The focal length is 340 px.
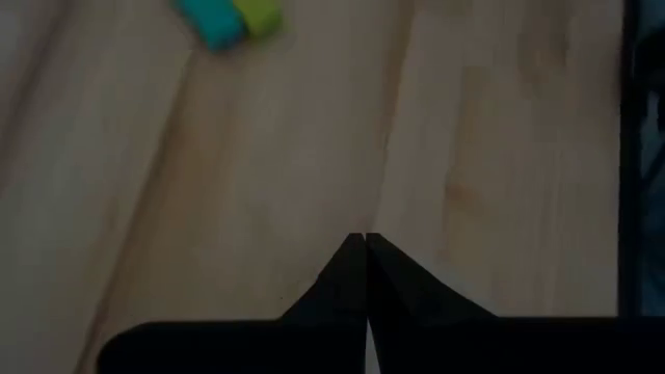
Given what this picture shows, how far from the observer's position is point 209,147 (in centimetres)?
20.1

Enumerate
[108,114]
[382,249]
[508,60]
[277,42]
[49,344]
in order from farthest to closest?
[508,60] → [277,42] → [108,114] → [49,344] → [382,249]

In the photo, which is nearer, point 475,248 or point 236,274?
point 236,274

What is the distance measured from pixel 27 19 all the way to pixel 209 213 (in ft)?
0.502

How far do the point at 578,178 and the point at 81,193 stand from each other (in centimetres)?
33.5

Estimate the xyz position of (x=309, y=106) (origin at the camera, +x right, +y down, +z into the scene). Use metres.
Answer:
(-0.017, -0.055, 0.220)

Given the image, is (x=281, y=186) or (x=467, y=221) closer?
(x=281, y=186)

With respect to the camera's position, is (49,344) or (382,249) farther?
(49,344)

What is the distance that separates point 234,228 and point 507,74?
0.234 metres

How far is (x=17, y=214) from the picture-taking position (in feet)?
0.569

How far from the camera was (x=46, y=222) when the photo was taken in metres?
0.175

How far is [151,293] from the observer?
180mm

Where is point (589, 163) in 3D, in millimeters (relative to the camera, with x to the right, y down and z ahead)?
(201, -21, 263)

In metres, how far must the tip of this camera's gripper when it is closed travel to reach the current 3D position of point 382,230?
0.108

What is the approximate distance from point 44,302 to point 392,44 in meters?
0.261

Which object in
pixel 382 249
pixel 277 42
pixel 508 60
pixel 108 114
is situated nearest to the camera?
pixel 382 249

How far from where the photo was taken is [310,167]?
213 mm

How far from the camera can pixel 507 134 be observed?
251mm

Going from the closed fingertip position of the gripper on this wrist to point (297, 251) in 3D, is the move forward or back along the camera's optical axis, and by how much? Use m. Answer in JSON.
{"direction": "forward", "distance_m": 0.092}

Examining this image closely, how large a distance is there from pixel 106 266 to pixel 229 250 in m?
0.063

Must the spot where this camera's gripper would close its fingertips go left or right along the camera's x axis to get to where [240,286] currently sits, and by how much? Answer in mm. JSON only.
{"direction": "left", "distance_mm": 64}

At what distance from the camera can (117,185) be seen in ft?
0.612

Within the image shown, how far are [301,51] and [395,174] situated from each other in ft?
0.341

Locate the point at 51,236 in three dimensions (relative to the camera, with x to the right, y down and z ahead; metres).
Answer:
(-0.149, 0.024, 0.175)

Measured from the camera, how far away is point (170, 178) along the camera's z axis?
0.193 meters

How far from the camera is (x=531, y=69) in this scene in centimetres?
26.8

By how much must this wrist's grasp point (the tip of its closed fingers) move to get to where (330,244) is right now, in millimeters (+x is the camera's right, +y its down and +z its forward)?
(-12, 14, 97)
